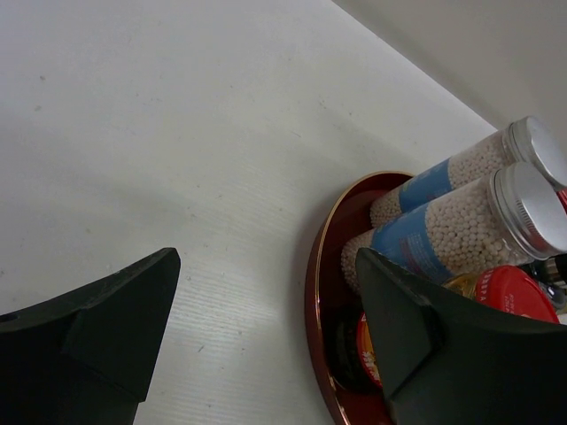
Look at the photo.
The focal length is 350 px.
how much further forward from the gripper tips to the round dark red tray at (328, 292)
About 1.9 in.
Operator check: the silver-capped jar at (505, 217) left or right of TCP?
The silver-capped jar at (505, 217)? right.
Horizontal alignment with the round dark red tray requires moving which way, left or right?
Right!
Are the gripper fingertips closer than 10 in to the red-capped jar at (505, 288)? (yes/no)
Yes.
